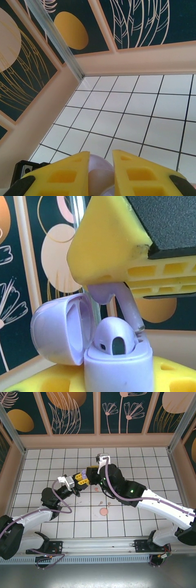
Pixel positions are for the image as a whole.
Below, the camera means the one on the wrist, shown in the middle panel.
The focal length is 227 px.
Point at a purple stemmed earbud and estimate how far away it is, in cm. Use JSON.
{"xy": [115, 340], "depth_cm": 7.0}
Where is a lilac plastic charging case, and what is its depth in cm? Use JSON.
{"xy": [118, 380], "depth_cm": 6.2}
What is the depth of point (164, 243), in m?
0.07
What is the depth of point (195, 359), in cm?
74.9
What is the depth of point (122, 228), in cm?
7.0
